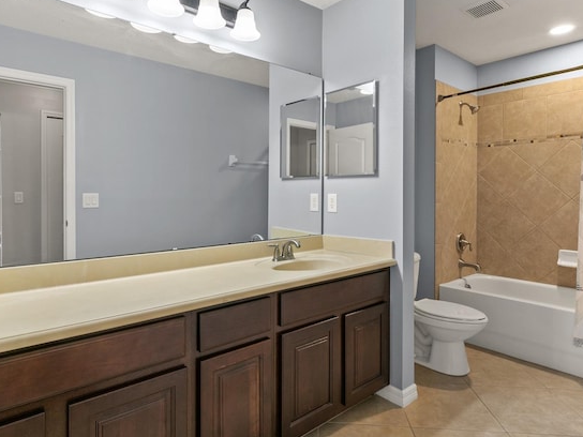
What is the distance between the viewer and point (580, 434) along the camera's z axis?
77.3 inches

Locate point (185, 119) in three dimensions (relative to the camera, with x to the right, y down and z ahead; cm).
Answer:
(-54, -50, 188)

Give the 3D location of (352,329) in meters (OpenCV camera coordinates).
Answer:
(0.31, 0.58, 1.96)

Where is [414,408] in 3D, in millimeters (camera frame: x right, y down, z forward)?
(704, 1095, 2176)

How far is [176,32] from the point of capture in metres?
1.86

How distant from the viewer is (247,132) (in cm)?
217

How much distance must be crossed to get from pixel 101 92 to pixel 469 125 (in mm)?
3316

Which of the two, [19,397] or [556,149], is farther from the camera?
[556,149]

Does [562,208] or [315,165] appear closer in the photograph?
[315,165]

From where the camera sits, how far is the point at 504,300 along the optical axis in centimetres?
300

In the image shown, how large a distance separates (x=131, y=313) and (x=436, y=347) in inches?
88.1

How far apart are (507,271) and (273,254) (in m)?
2.56

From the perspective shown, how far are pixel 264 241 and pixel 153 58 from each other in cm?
114

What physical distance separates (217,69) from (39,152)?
0.99 m

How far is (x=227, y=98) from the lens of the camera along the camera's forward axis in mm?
2075

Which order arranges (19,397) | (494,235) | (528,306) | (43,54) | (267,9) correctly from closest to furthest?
(19,397), (43,54), (267,9), (528,306), (494,235)

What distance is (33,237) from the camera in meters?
1.45

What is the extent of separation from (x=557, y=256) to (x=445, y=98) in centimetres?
167

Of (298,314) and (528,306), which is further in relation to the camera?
(528,306)

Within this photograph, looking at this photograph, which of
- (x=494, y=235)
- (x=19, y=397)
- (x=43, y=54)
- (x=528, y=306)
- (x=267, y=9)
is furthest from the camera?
(x=494, y=235)

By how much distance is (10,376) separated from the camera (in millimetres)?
949

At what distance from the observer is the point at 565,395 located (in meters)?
2.35

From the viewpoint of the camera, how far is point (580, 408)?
221 cm
